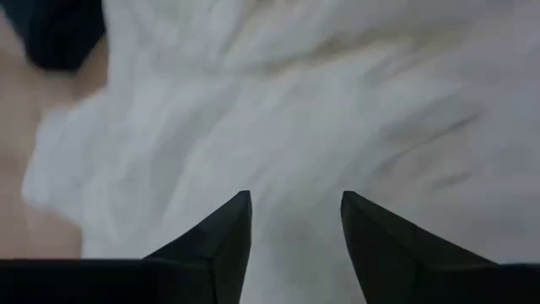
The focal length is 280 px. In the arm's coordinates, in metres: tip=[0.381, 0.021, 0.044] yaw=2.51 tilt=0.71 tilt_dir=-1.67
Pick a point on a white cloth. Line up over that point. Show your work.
White cloth: at (276, 98)
Spot straight below the gripper: (328, 205)
Offset right in the image ≈ -0.032 m
Offset up in the image ≈ 0.072 m
Image right, in the arm's axes = (cos(yaw), sin(yaw)) = (cos(2.51), sin(2.51)) = (-0.807, 0.590)
Image up, in the arm's axes = (-sin(yaw), cos(yaw)) = (-0.590, -0.807)
Move = offset right * image right + offset up * image up = -0.032 * (-0.807, 0.590) + 0.072 * (-0.590, -0.807) = (-0.017, -0.077) m
Target = tip + move = (0.381, 0.021) + (-0.017, -0.077) = (0.364, -0.056) m
Length of the move = sqrt((-0.017)^2 + (-0.077)^2) = 0.079 m
Already lined up (within 0.02 m)? 0.079 >= 0.02, so no
